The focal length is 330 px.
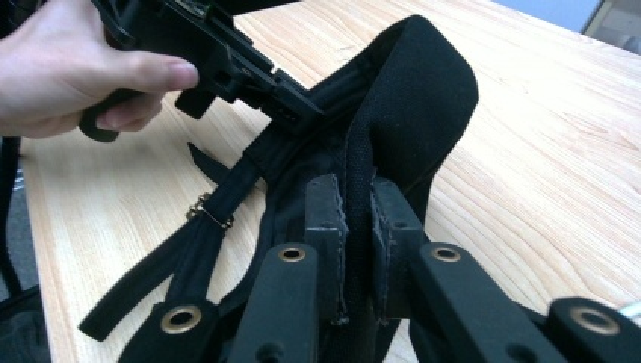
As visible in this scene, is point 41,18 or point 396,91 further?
point 41,18

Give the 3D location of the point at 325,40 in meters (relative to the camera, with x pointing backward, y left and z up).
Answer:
(-0.382, -0.007, 0.164)

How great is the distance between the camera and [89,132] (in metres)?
0.21

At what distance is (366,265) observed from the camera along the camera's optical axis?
0.293 ft

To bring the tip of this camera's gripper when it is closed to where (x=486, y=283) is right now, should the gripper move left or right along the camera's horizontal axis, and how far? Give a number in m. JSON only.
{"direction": "right", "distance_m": 0.022}

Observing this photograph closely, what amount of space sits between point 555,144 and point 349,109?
0.610 feet

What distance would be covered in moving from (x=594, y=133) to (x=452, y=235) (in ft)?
0.60

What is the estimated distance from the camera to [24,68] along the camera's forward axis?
17.0cm

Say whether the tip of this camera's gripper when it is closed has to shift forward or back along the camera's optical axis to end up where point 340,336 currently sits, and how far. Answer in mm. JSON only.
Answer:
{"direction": "back", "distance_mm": 24}

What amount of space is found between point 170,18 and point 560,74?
1.242ft

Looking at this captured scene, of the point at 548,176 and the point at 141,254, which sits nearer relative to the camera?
the point at 141,254

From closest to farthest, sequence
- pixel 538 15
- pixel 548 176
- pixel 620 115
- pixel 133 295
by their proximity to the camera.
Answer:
pixel 133 295, pixel 548 176, pixel 620 115, pixel 538 15

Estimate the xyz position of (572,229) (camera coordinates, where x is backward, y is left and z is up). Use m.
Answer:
(-0.211, -0.164, -0.031)

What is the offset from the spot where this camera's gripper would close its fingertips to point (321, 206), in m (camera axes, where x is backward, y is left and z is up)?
(0.024, 0.008, 0.000)

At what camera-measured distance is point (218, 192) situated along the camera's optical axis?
0.20m

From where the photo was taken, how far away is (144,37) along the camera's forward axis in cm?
16.6

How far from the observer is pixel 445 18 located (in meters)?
0.44

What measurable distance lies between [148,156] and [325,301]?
21.8cm

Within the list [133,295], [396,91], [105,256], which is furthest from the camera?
[105,256]

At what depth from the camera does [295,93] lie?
207 millimetres

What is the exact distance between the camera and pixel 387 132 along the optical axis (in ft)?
0.39

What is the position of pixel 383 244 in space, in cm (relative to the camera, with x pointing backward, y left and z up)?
(-7.9, -1.5, -1.5)

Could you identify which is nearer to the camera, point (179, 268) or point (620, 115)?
point (179, 268)

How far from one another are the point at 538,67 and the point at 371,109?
34.2cm

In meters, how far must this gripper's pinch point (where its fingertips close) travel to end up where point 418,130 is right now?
0.04

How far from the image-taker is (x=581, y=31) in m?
1.12
